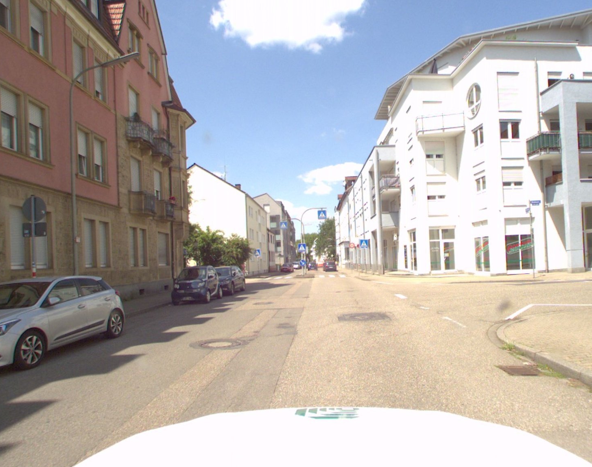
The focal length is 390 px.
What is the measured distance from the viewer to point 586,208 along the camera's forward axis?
22.1 meters

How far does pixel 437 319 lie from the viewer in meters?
8.97

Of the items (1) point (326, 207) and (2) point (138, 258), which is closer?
(2) point (138, 258)

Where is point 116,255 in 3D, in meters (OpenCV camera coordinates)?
(-7.60, 0.96, 17.42)

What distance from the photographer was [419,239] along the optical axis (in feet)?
86.7

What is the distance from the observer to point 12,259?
12.0 meters

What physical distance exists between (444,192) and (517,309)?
18.2 meters

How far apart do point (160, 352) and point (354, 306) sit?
21.9 feet

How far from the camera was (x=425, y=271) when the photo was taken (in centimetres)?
2612

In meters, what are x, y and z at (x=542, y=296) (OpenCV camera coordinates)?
(7.77, 1.95, 11.78)

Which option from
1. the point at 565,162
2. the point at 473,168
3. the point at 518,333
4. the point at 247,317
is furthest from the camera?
the point at 473,168

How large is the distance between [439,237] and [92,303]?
902 inches

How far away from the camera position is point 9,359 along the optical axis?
20.0 ft

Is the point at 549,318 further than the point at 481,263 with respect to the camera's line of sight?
No

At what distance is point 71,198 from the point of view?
1435cm

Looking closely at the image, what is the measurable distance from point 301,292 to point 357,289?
8.62 feet

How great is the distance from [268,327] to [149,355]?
9.82 feet

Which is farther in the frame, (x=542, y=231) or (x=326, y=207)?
(x=326, y=207)

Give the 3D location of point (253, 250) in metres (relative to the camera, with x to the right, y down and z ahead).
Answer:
(-4.55, 1.98, 44.21)

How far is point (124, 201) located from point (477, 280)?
692 inches

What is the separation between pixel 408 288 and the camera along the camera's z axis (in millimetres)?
17621

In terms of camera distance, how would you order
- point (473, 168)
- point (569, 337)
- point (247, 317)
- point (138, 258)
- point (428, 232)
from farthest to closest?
1. point (428, 232)
2. point (473, 168)
3. point (138, 258)
4. point (247, 317)
5. point (569, 337)

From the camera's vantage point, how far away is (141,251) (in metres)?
20.1
